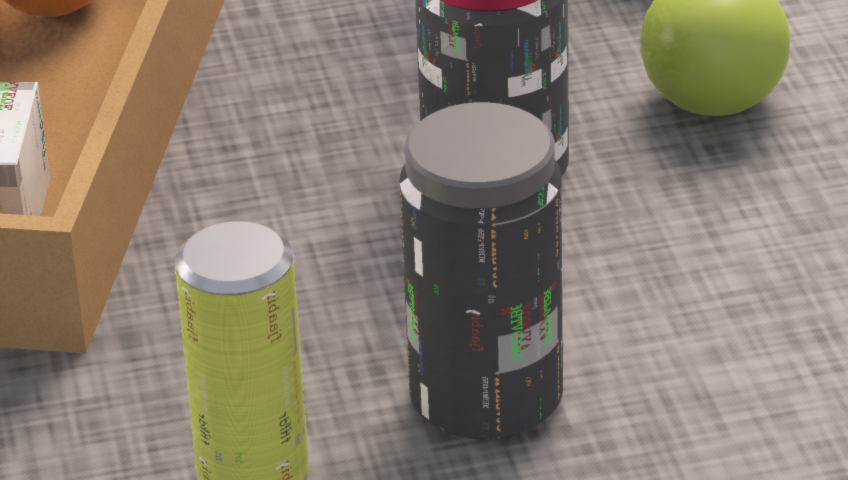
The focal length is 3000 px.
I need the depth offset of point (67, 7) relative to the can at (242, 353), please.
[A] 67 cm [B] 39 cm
[B] 39 cm
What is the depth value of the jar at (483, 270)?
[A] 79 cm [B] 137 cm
[B] 137 cm
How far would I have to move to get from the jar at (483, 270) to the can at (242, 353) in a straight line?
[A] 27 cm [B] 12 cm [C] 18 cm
[B] 12 cm
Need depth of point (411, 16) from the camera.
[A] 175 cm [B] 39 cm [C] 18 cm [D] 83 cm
[A] 175 cm
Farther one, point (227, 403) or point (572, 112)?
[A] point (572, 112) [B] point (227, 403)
[A] point (572, 112)
